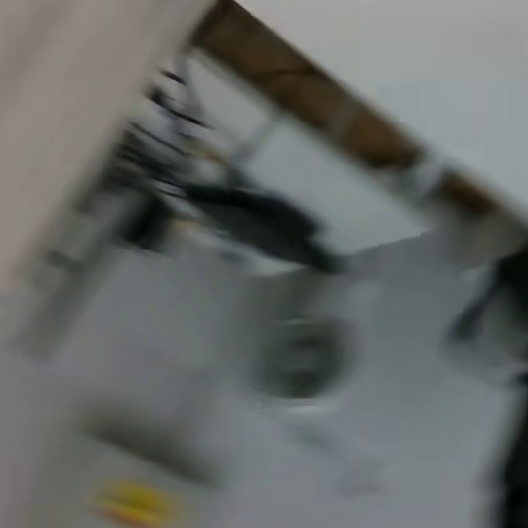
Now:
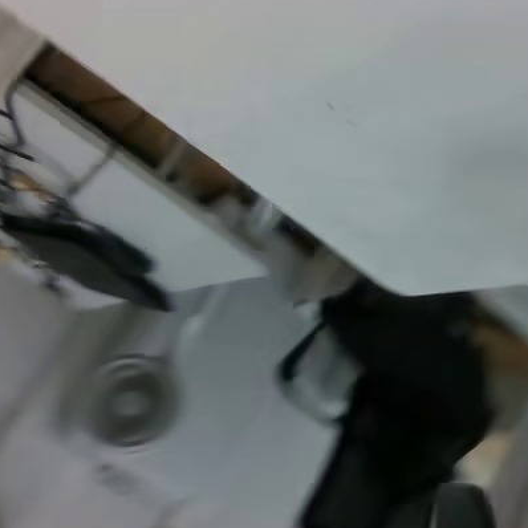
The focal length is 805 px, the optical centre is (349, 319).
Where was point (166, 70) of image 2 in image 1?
[323, 21]
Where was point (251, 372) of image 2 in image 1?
[425, 331]
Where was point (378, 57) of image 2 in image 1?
out of view
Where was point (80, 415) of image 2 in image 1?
[266, 377]
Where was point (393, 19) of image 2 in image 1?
out of view
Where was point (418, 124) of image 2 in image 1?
out of view
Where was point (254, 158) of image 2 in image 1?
[415, 104]
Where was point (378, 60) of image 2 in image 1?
out of view
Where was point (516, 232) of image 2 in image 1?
out of view
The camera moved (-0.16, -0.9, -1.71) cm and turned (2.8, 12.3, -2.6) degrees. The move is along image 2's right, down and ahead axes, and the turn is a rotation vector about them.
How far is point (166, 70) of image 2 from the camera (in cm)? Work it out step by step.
Match in image 1: (323, 21)
Lens distortion: small
With the camera's turn undone = (323, 21) rotated by (-2.8, -12.3, 2.6) degrees = (161, 52)
Disparity in y = 52 - 70 = -18 px
Pixels from centre = 52 - 319 = -267 px
Depth = (focal length · move down - pixels from centre · move ahead) / disparity = (805 · (-0.9) - (-267) · (-1.71)) / (-18) = (-724.5 - 456.57) / (-18) = -1181.07 / (-18) = 65.6 cm
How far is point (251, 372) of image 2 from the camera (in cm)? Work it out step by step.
Match in image 1: (425, 331)
Lens distortion: small
With the camera's turn undone = (425, 331) rotated by (-2.8, -12.3, 2.6) degrees = (250, 370)
Disparity in y = 370 - 372 = -2 px, too small to triangulate
Depth ≈ 287.8 cm
